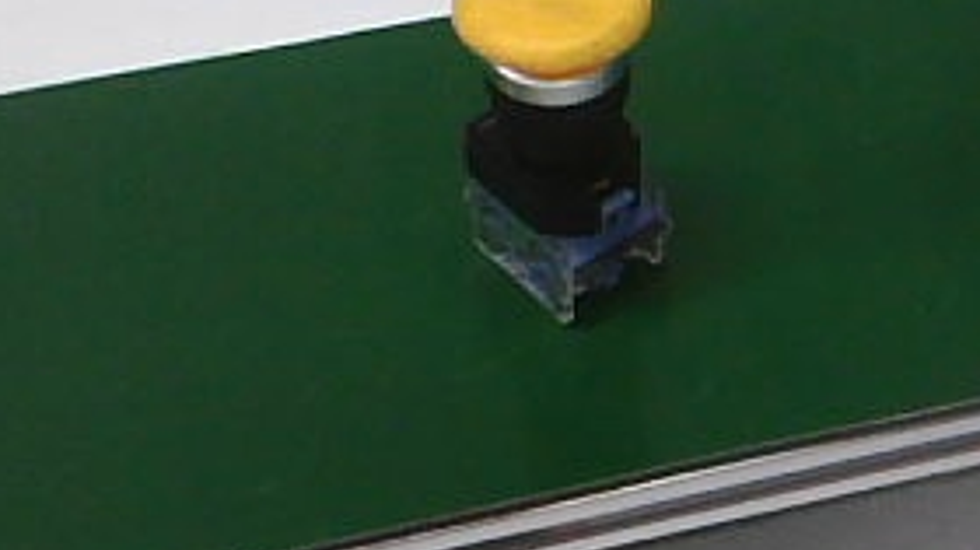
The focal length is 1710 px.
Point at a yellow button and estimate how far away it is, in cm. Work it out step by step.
Position in the image: (551, 8)
Opposite edges: (453, 5), (652, 5)
Size in pixels = 652 - 453 = 199 px
Real size ≈ 3.6 cm
Depth = focal length × real size / size in pixels = 1710 × 3.6 / 199 = 30.9 cm
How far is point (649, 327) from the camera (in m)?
0.364
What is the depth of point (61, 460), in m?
0.347
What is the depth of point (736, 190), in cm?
38.9
